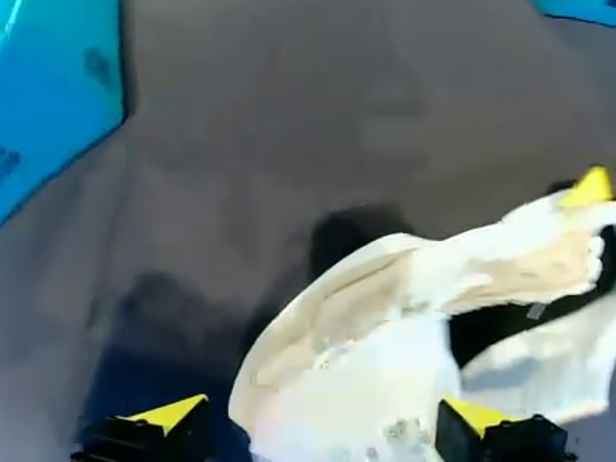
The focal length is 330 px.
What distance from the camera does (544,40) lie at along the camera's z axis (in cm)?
21.4

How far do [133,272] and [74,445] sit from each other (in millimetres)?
199

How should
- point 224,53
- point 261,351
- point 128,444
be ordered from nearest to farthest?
point 128,444, point 261,351, point 224,53

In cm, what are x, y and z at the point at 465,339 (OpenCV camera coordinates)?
(10.6, 7.1, 19.3)

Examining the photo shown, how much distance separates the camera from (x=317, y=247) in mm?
208

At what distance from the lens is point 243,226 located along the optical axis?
0.699 ft

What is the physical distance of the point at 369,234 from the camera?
20.6 centimetres

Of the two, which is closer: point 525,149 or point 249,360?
point 249,360

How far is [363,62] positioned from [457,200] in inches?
4.81

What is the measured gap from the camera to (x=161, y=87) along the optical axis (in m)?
0.23

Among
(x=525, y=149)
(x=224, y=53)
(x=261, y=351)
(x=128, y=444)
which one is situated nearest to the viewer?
(x=128, y=444)

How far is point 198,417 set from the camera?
3.56 inches

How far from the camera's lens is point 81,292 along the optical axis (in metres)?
0.22

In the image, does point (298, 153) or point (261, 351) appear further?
point (298, 153)

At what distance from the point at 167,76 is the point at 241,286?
0.18 metres

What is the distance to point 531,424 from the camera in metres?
0.06

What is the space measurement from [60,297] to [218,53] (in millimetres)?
241

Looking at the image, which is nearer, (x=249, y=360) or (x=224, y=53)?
(x=249, y=360)

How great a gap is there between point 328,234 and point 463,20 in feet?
0.74

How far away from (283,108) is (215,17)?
12.3 cm

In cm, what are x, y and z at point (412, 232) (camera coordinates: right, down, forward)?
(6.8, 0.0, 20.5)

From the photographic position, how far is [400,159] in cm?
21.0

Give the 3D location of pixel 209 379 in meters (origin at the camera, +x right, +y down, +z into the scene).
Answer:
(-0.071, 0.101, 0.204)
